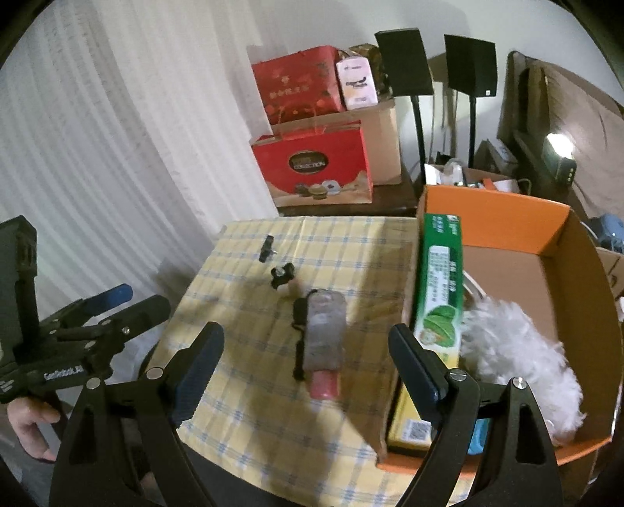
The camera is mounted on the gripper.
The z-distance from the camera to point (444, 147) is 0.86 m.
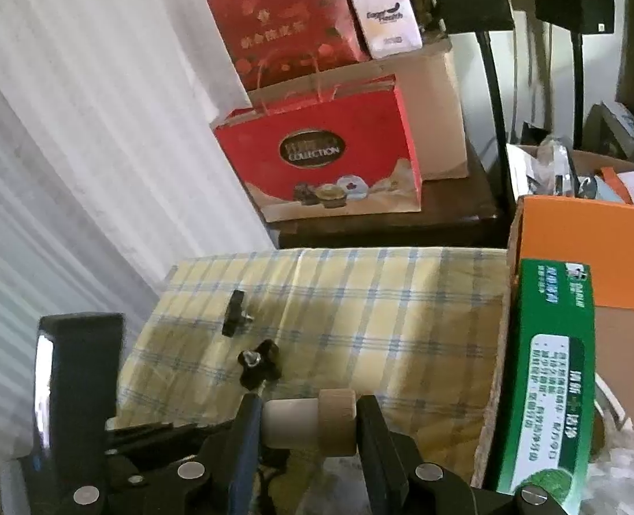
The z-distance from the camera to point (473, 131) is 0.87 m.
